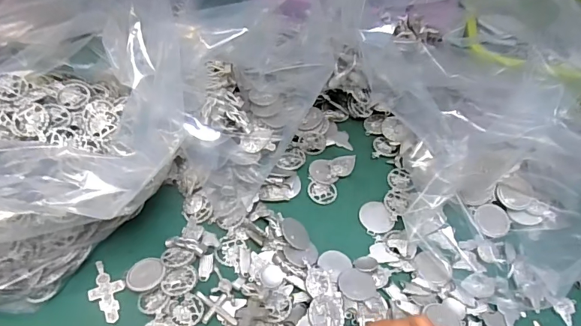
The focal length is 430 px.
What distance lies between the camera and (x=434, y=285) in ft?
1.48

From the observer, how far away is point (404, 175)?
53.1 centimetres

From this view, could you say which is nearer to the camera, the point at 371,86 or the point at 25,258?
the point at 25,258

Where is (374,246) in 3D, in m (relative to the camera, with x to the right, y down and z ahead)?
(0.093, 0.092, 0.475)

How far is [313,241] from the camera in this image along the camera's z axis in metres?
0.47

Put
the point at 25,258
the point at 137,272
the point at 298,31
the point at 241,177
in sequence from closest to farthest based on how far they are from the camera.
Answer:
1. the point at 25,258
2. the point at 137,272
3. the point at 241,177
4. the point at 298,31

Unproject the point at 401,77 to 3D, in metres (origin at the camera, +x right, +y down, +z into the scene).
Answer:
(0.143, -0.110, 0.561)

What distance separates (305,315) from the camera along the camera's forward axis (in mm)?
408

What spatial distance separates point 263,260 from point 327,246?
74 millimetres

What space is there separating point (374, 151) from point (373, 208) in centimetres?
8.7

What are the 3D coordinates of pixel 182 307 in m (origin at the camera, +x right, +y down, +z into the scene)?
(-0.105, 0.141, 0.409)

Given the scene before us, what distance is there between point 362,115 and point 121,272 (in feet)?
1.15

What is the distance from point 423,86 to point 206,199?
31.1 cm

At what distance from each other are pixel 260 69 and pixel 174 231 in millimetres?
226

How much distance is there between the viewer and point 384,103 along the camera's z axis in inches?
22.14

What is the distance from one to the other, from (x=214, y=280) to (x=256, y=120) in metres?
0.20

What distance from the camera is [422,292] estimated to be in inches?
17.44

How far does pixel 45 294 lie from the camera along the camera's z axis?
40.1 cm

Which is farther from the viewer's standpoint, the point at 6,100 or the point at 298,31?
the point at 298,31

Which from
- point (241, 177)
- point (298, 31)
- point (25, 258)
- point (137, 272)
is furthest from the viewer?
point (298, 31)

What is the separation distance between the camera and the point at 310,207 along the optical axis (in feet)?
1.63

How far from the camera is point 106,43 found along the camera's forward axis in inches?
17.18

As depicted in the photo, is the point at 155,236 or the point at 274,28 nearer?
the point at 155,236
